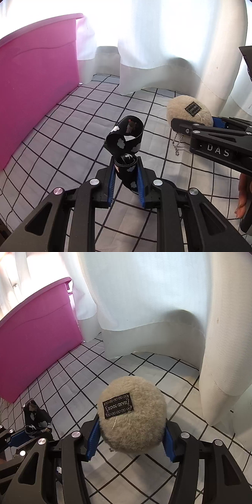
Is the pink bin near <33, 349> out past 8.5 centimetres from the camera?
Answer: yes
Is the spot at <80, 397> out past 10 centimetres from the camera?
Answer: yes
Is the fluffy beige plush charm near <131, 407> out past 5.3 centimetres from the camera?
Answer: yes
Is the spot at <230, 353> out past 3 centimetres from the camera?
Answer: yes
Is the spot at <174, 400> out past 7.3 centimetres from the camera?
Answer: yes
Is the spot at <211, 356> out past 4 centimetres from the camera?
Answer: yes
